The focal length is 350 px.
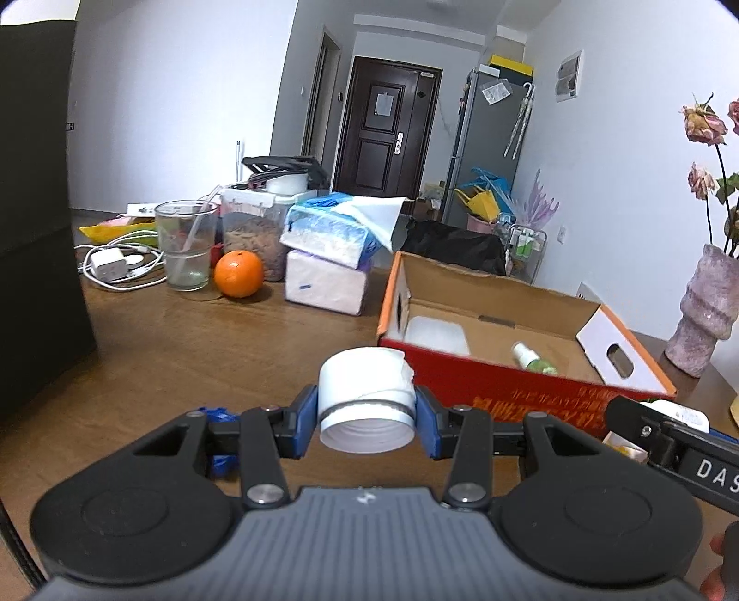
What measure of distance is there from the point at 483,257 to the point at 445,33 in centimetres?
358.5

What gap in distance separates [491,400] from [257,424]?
22.1cm

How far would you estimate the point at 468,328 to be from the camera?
0.443 metres

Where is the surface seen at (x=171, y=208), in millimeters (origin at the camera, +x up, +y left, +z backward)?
(131, 259, -389)

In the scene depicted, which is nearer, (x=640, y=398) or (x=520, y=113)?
(x=640, y=398)

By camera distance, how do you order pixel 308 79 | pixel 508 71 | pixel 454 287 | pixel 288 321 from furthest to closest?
1. pixel 308 79
2. pixel 508 71
3. pixel 454 287
4. pixel 288 321

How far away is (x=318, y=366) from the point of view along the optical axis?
1.053 ft

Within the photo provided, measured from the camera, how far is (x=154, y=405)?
233mm

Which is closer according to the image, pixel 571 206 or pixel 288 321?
pixel 288 321

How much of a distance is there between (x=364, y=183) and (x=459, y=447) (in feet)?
15.223

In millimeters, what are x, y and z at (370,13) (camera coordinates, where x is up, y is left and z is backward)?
(3625, -30, -3098)

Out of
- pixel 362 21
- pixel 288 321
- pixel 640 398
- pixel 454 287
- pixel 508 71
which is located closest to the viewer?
pixel 640 398

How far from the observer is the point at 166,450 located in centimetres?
7.8

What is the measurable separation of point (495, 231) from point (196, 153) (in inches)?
93.10

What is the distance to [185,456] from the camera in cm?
7.0

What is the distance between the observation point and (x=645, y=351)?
12.26 inches

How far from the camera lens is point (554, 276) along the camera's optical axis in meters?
1.664

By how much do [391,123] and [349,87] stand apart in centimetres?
75.7

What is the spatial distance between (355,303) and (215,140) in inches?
102.05

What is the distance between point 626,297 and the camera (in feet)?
3.313

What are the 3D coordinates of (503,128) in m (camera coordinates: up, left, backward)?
(1.490, -1.128, -2.432)

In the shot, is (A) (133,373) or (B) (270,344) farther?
(B) (270,344)

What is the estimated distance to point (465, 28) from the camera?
3004mm
